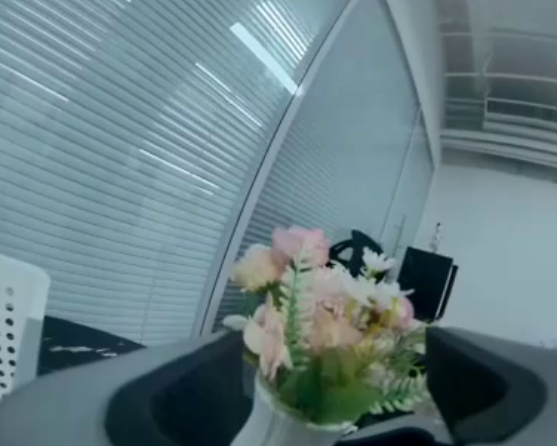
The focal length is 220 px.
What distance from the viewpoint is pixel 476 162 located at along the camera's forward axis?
2.072 metres

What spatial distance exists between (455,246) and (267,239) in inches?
91.63

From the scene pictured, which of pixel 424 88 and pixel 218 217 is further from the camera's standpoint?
pixel 424 88

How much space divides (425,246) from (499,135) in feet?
5.042

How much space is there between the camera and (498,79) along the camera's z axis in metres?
1.450

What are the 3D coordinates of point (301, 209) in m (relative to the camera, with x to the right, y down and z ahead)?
(0.085, -0.050, 0.832)

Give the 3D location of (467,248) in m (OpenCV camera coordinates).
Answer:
(2.050, 0.282, 1.896)

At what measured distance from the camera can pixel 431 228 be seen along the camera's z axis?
2146 mm

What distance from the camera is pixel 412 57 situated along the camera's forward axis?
1.149m

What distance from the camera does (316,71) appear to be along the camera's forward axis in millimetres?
705

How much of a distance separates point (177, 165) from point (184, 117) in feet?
0.372

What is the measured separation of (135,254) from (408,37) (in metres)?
1.827

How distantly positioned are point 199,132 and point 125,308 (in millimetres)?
471

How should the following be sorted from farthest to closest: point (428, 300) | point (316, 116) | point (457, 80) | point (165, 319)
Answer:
point (457, 80)
point (428, 300)
point (316, 116)
point (165, 319)

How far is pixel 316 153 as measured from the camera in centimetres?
81.1

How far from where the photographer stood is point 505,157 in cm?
186.3

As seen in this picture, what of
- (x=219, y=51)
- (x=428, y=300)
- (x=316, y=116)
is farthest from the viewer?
(x=428, y=300)

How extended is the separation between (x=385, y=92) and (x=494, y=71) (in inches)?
70.49

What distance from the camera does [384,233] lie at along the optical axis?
147.6 cm

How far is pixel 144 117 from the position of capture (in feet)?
1.459

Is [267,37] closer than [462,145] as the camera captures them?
Yes

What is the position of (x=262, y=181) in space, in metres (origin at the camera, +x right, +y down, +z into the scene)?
(-0.048, -0.123, 0.665)
